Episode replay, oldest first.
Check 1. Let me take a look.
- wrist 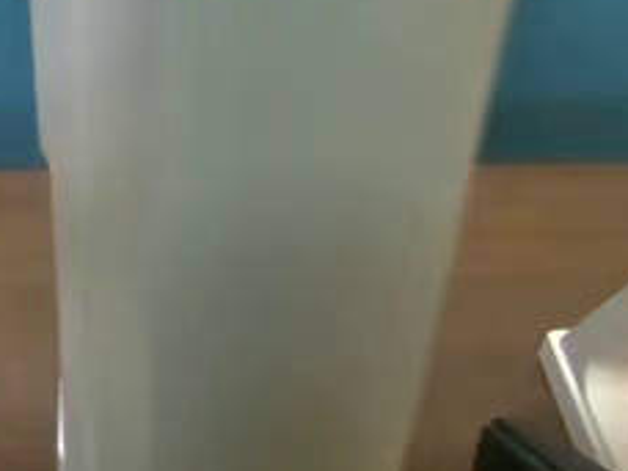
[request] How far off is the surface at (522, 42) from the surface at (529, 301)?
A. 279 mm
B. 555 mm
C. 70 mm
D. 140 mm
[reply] A. 279 mm
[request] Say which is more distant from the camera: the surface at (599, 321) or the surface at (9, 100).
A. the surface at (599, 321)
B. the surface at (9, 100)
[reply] A. the surface at (599, 321)
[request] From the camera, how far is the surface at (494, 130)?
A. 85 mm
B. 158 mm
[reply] A. 85 mm
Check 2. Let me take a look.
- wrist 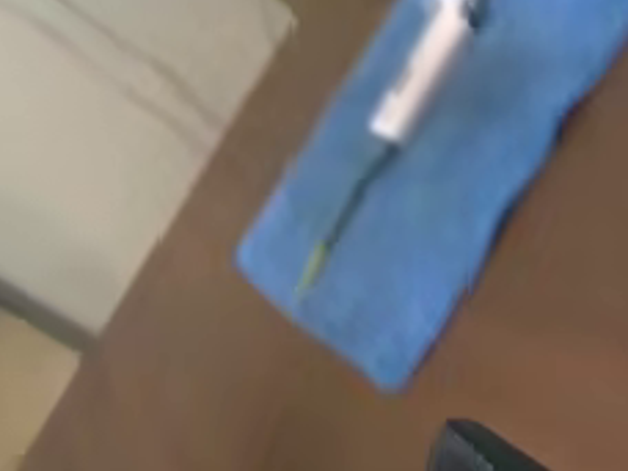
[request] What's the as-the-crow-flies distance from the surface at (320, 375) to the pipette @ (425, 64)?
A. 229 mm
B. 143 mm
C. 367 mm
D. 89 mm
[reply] A. 229 mm
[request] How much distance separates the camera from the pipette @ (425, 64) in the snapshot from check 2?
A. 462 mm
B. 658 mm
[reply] B. 658 mm
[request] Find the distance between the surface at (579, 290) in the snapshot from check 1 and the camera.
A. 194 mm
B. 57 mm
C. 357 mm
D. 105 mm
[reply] C. 357 mm
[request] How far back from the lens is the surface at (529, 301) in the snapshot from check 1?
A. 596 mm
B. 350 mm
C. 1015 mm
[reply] B. 350 mm
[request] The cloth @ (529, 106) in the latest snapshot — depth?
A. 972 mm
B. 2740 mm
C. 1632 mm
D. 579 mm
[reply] D. 579 mm
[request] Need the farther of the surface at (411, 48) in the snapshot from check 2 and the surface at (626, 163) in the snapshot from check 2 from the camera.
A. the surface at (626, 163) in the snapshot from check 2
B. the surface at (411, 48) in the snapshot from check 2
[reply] B. the surface at (411, 48) in the snapshot from check 2
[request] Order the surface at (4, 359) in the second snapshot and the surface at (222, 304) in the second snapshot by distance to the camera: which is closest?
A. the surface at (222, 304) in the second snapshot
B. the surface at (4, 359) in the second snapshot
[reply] A. the surface at (222, 304) in the second snapshot
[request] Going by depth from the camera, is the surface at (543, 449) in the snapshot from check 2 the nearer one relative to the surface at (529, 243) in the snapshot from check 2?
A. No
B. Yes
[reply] B. Yes
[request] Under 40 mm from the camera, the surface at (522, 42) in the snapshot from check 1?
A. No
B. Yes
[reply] A. No
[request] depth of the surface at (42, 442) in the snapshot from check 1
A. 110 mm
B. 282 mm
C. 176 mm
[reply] B. 282 mm
